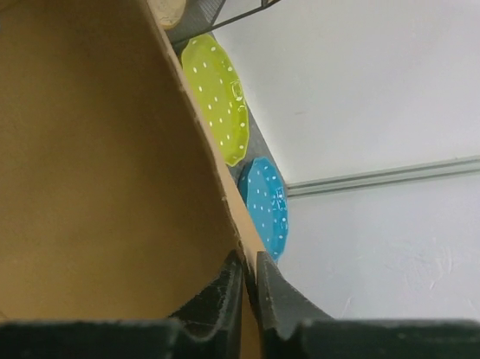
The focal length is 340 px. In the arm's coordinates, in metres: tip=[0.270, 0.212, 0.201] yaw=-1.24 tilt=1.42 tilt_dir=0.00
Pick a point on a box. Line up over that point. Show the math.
Box: pixel (112, 211)
Where the gripper would land: (134, 267)
Error right in the picture ≈ -0.016 m
Error up in the picture ≈ 0.027 m
Picture right, in the arm's axes = (cos(yaw), sin(yaw)) = (cos(-1.24), sin(-1.24)) = (0.325, -0.946)
Picture up, in the arm's axes = (-sin(yaw), cos(yaw)) = (0.946, 0.325)
Move = error right × picture right + error up × picture up = -0.016 × (0.325, -0.946) + 0.027 × (0.946, 0.325) = (0.020, 0.024) m
Target = tip + move = (0.270, 0.212) + (0.020, 0.024) = (0.290, 0.236) m
Distance to move = √(0.020² + 0.024²) = 0.031 m
Already lined up (within 0.02 m)? 0.031 ≥ 0.02, so no
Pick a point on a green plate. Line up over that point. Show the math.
Green plate: pixel (212, 77)
Where the gripper would land: (134, 267)
Error right in the picture ≈ 0.221 m
Error up in the picture ≈ 0.334 m
Picture right, in the arm's axes = (cos(yaw), sin(yaw)) = (cos(-1.24), sin(-1.24)) = (0.325, -0.946)
Picture up, in the arm's axes = (-sin(yaw), cos(yaw)) = (0.946, 0.325)
Move = error right × picture right + error up × picture up = 0.221 × (0.325, -0.946) + 0.334 × (0.946, 0.325) = (0.388, -0.101) m
Target = tip + move = (0.270, 0.212) + (0.388, -0.101) = (0.658, 0.111) m
Distance to move = √(0.388² + (-0.101)²) = 0.401 m
Already lined up (within 0.02 m)? 0.401 ≥ 0.02, so no
